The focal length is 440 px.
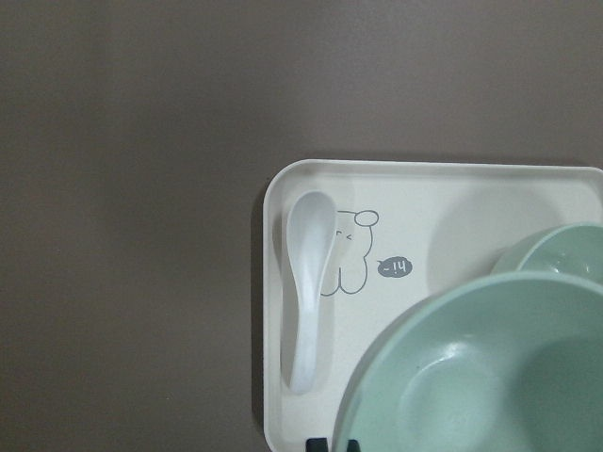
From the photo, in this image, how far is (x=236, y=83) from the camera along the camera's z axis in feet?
0.985

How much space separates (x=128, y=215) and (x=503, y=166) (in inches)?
11.14

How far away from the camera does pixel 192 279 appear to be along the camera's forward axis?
0.300 meters

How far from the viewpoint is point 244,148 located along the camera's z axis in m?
0.304

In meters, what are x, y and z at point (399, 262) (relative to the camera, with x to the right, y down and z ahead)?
(0.074, 0.026, 0.336)

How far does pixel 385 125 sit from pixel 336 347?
170 mm

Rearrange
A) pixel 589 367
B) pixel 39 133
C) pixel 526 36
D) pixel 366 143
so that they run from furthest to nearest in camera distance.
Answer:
pixel 526 36
pixel 366 143
pixel 39 133
pixel 589 367

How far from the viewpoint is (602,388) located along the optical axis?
0.186m

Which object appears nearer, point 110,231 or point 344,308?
point 110,231

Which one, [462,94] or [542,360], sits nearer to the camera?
[542,360]

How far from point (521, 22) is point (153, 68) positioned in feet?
0.947

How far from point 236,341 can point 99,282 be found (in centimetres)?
10.0

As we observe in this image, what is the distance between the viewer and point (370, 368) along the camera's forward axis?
6.79 inches

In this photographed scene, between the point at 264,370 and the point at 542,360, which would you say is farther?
the point at 264,370

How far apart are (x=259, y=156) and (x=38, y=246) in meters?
0.153

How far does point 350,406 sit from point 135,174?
20.4 centimetres

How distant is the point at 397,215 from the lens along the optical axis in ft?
1.093

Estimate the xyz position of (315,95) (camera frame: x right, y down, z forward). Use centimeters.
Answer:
(0.9, -9.5, 31.4)

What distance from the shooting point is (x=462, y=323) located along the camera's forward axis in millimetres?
191

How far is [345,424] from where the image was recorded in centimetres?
16.6

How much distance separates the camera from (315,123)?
31.5cm

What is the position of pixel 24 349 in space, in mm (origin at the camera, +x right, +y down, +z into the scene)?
(-176, 77, 277)

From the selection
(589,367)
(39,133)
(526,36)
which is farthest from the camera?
(526,36)
